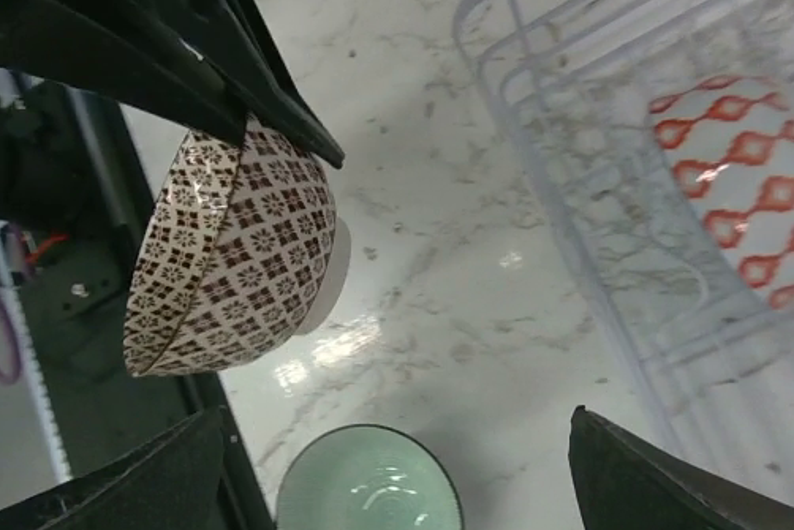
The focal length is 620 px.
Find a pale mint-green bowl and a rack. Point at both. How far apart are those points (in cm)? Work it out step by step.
Pale mint-green bowl: at (367, 516), depth ≈ 38.3 cm
Rack: at (790, 404), depth ≈ 33.7 cm
Offset in the image plane ≈ 24.6 cm
Depth offset = 38.3 - 33.7 = 4.6 cm
Distance = sqrt(offset in the image plane^2 + depth offset^2) = sqrt(24.6^2 + 4.6^2) = 25.0 cm
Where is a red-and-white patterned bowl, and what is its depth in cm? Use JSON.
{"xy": [761, 187], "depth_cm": 23.4}
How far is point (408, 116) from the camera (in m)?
0.42
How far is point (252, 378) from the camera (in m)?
0.44
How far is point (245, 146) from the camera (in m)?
0.20
